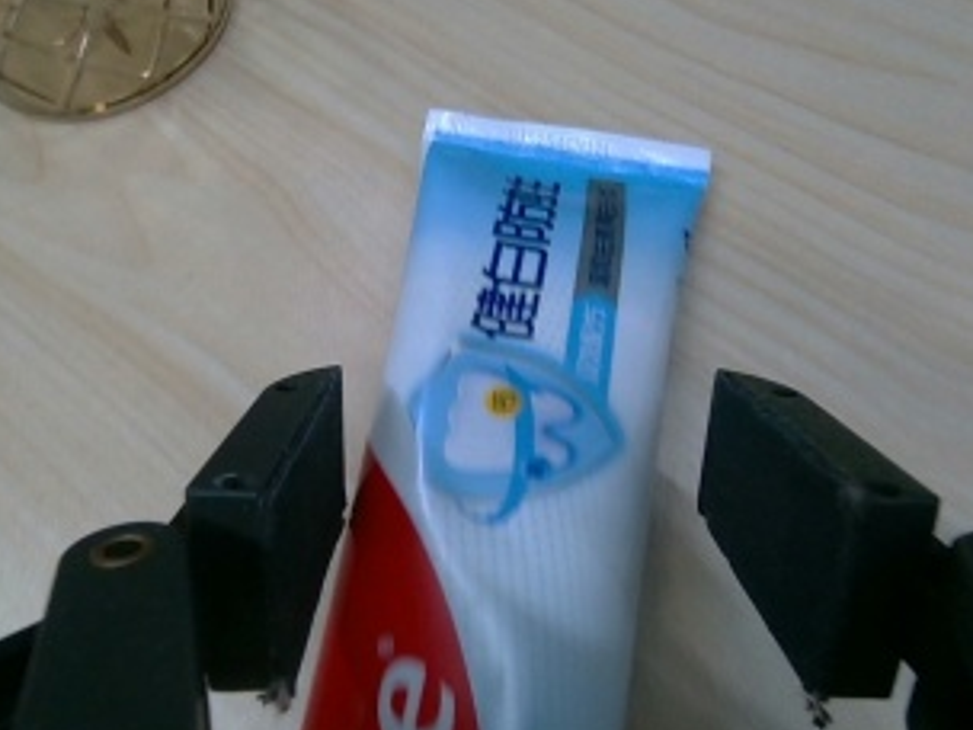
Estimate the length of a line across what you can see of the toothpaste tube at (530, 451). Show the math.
Real size ~ 4.3 cm
Opposite edges: (376, 428), (651, 470)
Apparent size = sqrt((651 - 376)**2 + (470 - 428)**2) = 278 px
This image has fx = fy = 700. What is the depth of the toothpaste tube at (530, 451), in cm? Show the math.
Distance from the camera = focal length * real size / apparent size = 700 * 4.3 / 278 = 10.8 cm
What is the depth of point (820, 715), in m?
0.104
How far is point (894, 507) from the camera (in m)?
0.066
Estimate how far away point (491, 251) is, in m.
0.128
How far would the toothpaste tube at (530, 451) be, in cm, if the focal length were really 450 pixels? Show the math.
Distance from the camera = focal length * real size / apparent size = 450 * 4.3 / 278 = 7.0 cm
